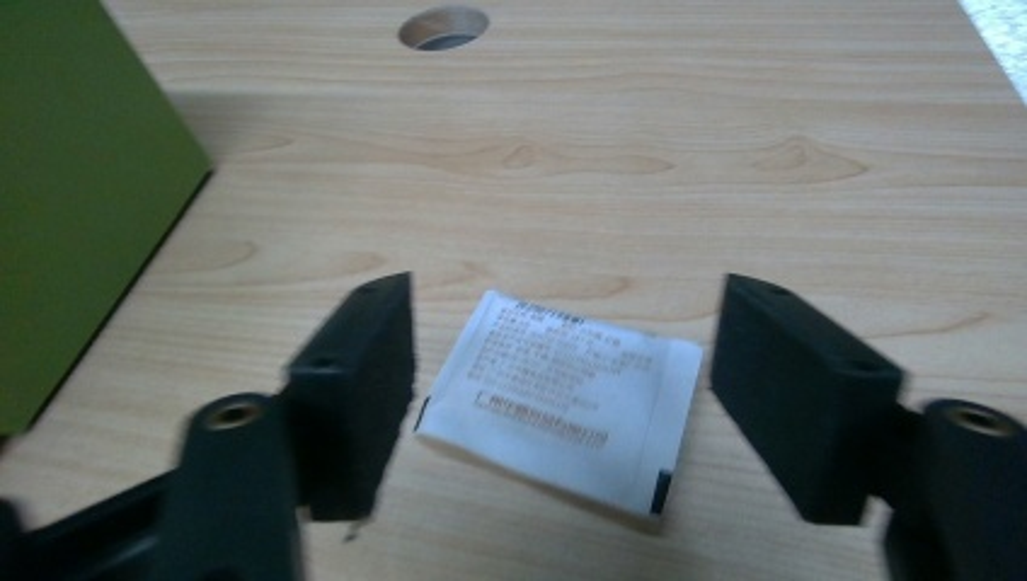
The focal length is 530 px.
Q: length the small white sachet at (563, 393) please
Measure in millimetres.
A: approx. 65 millimetres
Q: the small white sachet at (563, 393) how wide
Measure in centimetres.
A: approx. 4.6 centimetres
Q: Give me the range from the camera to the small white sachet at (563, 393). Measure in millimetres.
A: approx. 140 millimetres
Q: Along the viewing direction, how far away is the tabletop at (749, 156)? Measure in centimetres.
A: approx. 19.4 centimetres
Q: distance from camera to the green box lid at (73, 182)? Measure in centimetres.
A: approx. 16.2 centimetres
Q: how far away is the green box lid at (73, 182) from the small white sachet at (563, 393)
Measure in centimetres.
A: approx. 16.3 centimetres
